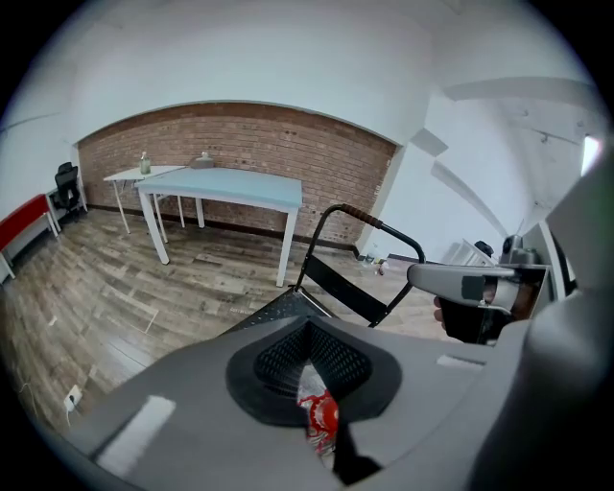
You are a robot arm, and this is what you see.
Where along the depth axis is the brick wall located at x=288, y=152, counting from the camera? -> 1.26 m
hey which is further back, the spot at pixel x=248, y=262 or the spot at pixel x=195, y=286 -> the spot at pixel x=248, y=262
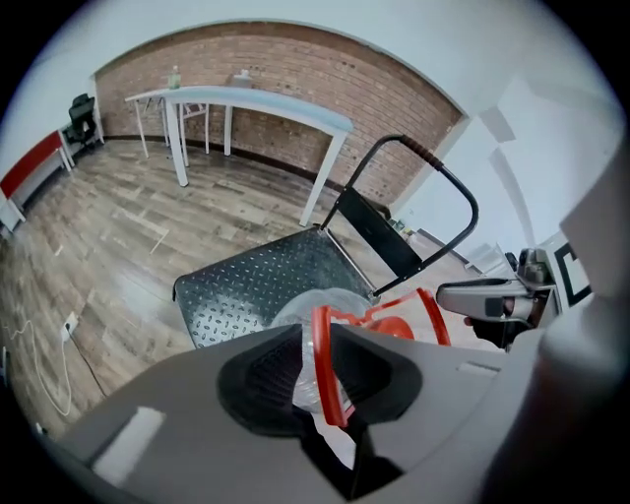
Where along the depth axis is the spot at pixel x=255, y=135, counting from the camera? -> 1.23 m
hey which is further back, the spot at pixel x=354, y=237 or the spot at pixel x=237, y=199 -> the spot at pixel x=354, y=237
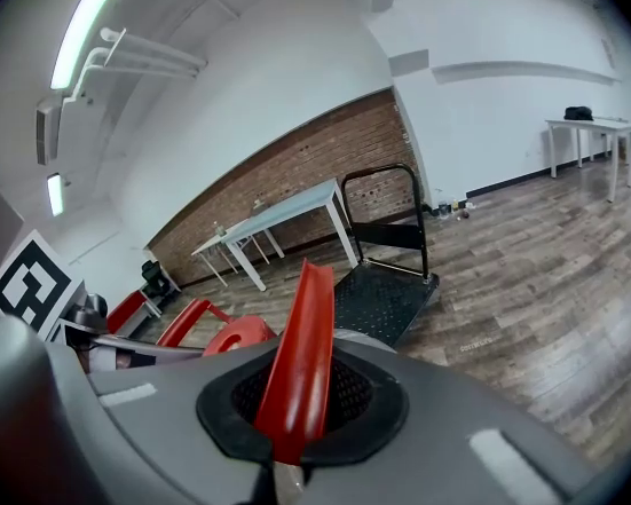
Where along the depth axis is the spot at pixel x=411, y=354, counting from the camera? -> 0.74 m
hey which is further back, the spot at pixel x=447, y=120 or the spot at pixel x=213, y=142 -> the spot at pixel x=213, y=142
